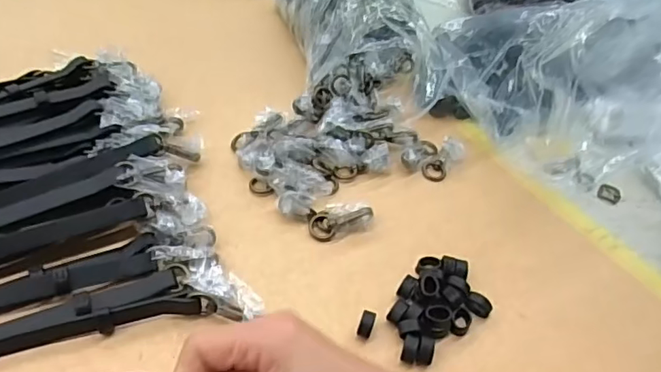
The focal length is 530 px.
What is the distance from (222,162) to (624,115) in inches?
17.67

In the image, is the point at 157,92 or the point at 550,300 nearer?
the point at 550,300

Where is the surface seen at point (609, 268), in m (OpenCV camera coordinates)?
(0.247, 0.073, 0.484)

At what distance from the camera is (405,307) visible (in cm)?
40.7

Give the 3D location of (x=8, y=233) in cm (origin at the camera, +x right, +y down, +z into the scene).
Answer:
(-23.8, 3.5, 38.4)

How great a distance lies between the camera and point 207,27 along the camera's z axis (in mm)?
669

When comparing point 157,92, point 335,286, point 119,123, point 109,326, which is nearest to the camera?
point 109,326

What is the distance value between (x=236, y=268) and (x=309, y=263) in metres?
0.060

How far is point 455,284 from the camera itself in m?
0.432

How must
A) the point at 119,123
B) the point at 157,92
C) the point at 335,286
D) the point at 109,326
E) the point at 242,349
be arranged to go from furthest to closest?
the point at 157,92, the point at 119,123, the point at 335,286, the point at 109,326, the point at 242,349

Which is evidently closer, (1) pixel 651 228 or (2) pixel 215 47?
(1) pixel 651 228

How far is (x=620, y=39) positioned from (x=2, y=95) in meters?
0.656

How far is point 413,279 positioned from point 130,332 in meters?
0.217

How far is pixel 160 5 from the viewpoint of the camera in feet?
2.282

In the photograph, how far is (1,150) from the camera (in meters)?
0.442

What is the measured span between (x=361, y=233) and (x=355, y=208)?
23mm

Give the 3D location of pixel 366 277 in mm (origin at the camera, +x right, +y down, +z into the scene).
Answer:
(29, 75, 436)

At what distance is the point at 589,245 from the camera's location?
49.8 centimetres

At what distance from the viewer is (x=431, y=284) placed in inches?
16.58

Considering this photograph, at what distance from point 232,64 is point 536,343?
0.429 m

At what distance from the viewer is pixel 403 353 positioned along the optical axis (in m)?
0.385

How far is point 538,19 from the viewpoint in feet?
2.125

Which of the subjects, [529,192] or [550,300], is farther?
[529,192]
